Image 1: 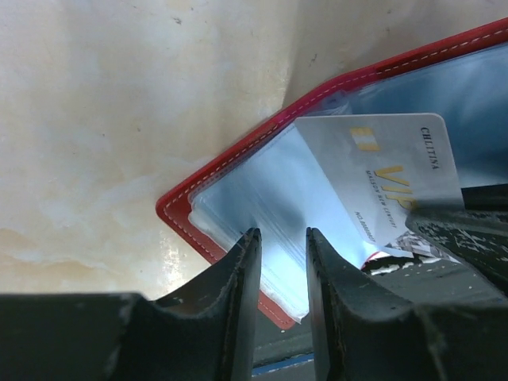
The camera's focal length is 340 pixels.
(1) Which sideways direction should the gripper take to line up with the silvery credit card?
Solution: right
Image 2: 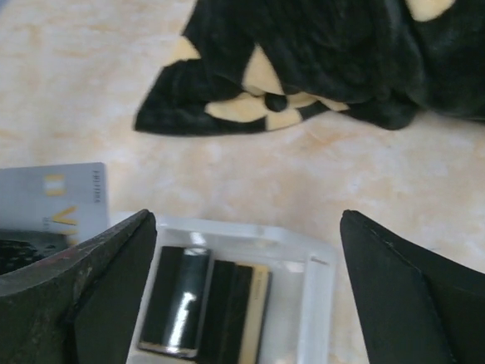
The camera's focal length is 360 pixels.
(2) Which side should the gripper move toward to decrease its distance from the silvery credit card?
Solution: left
